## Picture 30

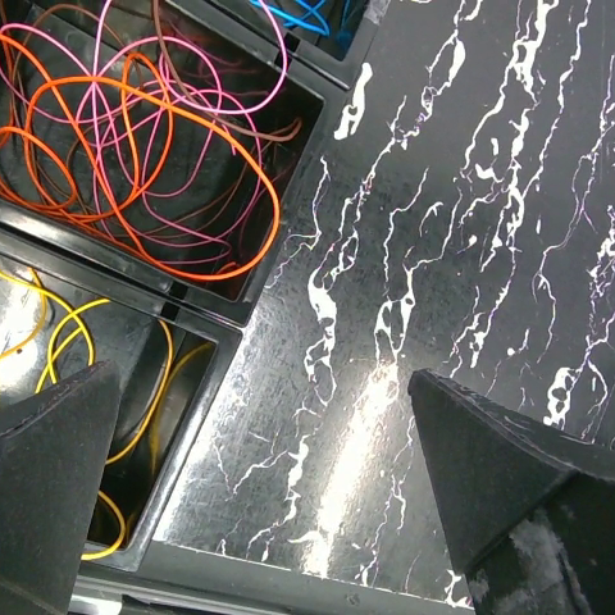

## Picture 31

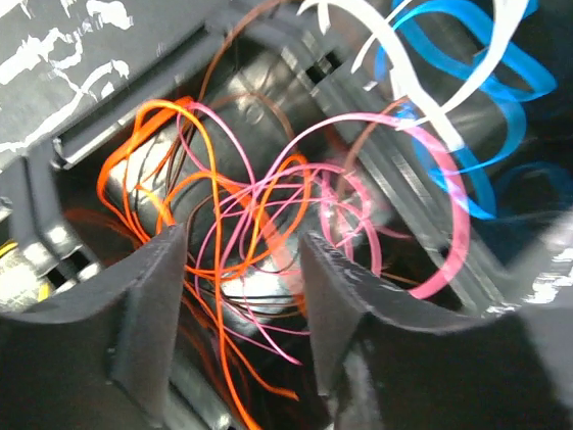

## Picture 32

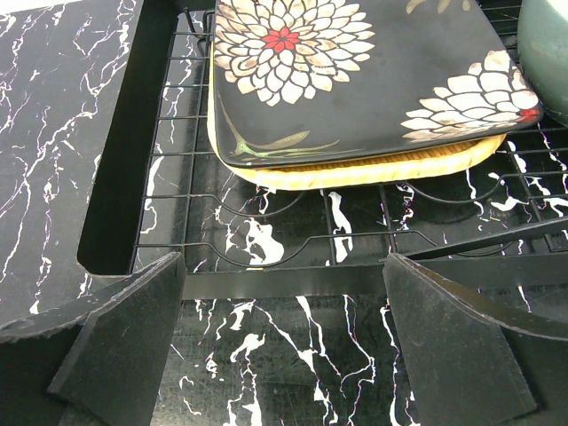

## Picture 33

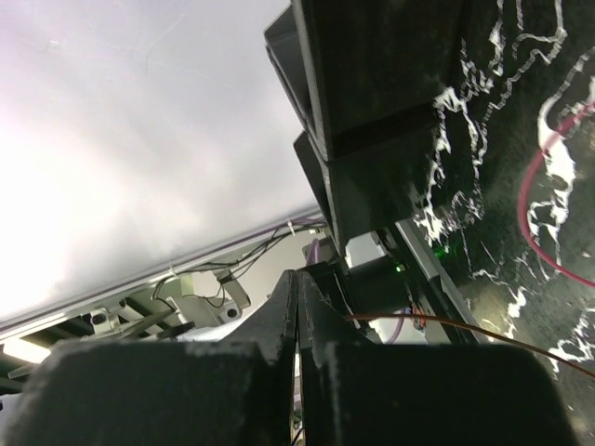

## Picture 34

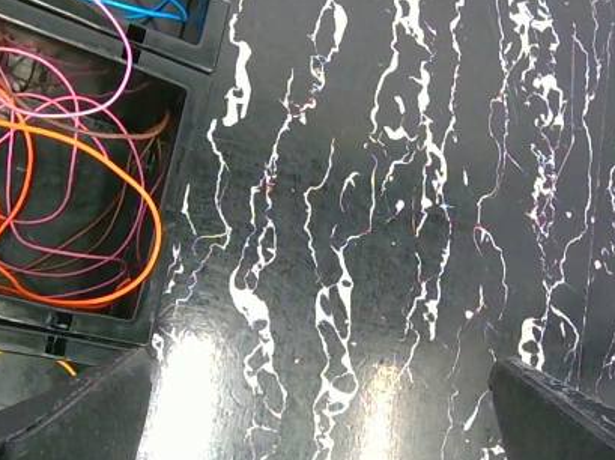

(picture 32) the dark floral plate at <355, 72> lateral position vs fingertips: 5.1 cm to the right
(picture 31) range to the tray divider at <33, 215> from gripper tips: 8.1 cm
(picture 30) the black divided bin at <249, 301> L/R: Left
